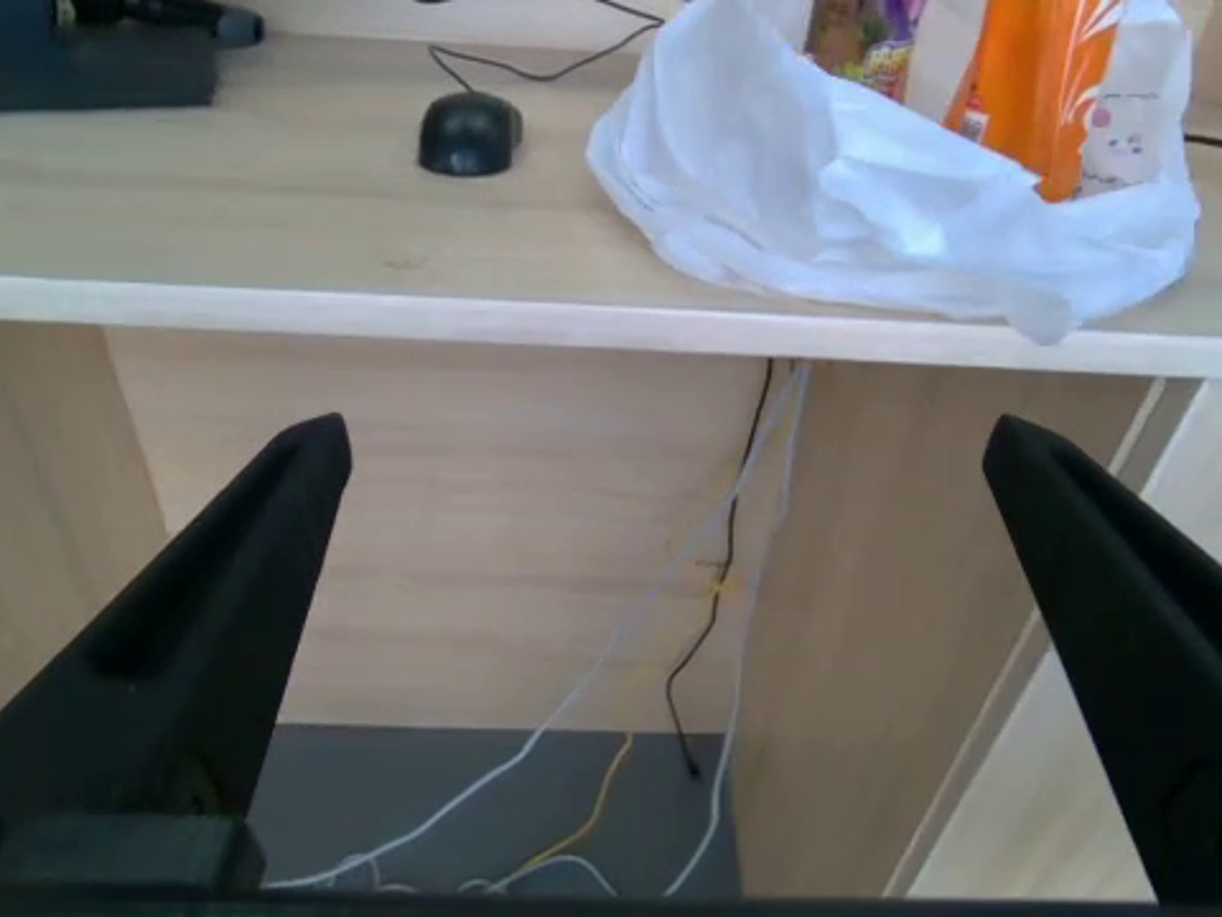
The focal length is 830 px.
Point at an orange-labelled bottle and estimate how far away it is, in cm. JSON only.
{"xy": [1024, 103], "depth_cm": 37.7}
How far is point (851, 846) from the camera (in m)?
0.736
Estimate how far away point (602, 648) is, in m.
1.174
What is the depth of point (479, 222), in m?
0.399
